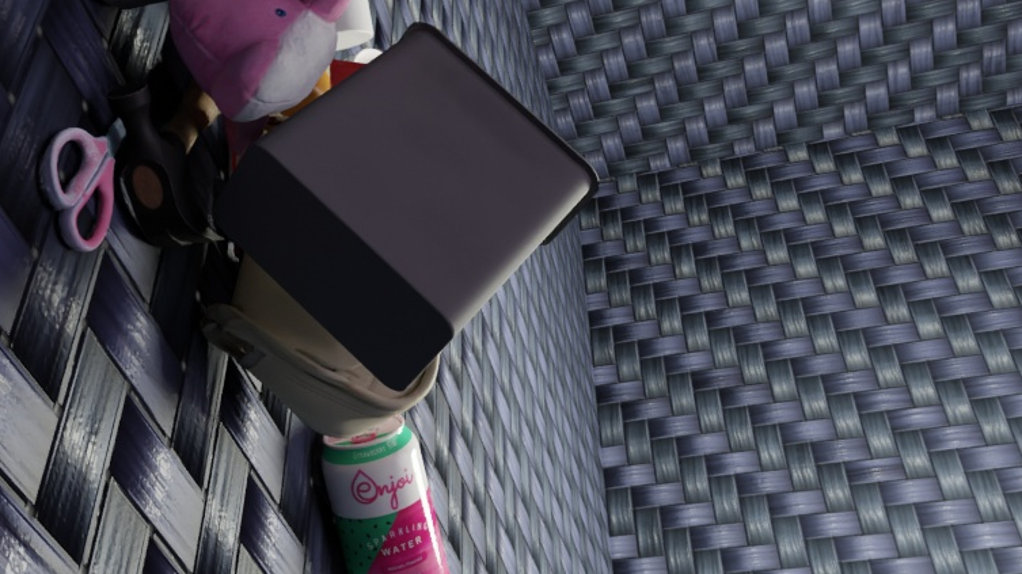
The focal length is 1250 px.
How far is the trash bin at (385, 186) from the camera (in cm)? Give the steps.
Edges: (500, 85), (292, 300)
Actual span ≈ 21.5 cm
Span in pixels = sqrt((500 - 292)^2 + (300 - 85)^2) = 299 px
Distance = focal length * actual span / span in pixels = 1250 * 21.5 / 299 = 89.9 cm
